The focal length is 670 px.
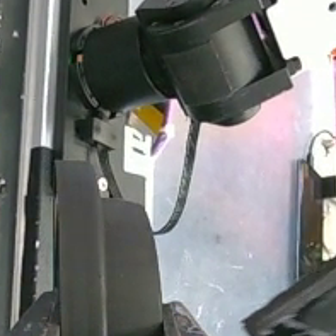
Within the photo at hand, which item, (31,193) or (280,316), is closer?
(280,316)

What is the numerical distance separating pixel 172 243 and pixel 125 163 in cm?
9.6

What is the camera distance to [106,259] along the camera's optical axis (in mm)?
131

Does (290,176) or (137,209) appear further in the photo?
(290,176)

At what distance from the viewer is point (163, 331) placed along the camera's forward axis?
121mm

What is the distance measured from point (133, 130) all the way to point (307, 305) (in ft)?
1.296

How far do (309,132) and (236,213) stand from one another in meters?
0.253

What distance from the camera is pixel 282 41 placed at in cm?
41.7

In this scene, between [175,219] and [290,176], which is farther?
[290,176]

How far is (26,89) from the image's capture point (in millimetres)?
460

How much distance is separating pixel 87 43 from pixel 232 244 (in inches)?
11.03

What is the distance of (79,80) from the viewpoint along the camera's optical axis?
0.475 m

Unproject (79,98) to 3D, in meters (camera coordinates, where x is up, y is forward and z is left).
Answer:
(0.049, 0.479, 0.064)

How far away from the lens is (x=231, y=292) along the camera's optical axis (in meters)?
0.651

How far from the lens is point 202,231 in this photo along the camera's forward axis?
2.033 ft

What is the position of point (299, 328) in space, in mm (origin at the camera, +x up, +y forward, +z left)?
(-38, 157, -31)

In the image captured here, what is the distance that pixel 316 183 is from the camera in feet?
2.782

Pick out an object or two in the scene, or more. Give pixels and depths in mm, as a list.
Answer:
- black motor housing (186, 65): 418 mm
